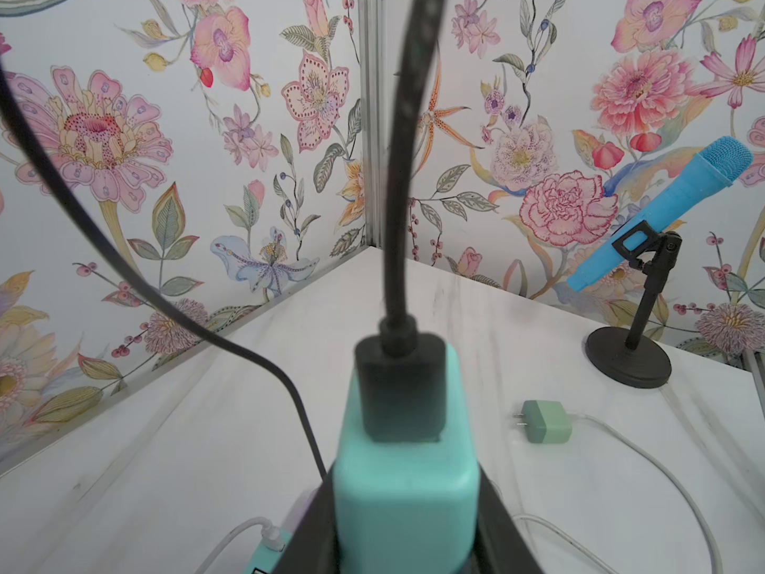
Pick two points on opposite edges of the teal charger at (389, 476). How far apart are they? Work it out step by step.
Physical size ≈ 2.8 cm
Opposite edges: (333, 480), (480, 470)
Size in the image = √((480 - 333)² + (480 - 470)²) = 147 px
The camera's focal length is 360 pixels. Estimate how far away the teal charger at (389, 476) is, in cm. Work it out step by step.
Distance = focal length × physical size / size in the image = 360 × 2.8 / 147 = 6.9 cm
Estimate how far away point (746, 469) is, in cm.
39.3
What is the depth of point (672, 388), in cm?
49.0
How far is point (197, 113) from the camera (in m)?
0.48
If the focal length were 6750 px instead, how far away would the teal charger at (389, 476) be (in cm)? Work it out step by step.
Distance = focal length × physical size / size in the image = 6750 × 2.8 / 147 = 128.6 cm
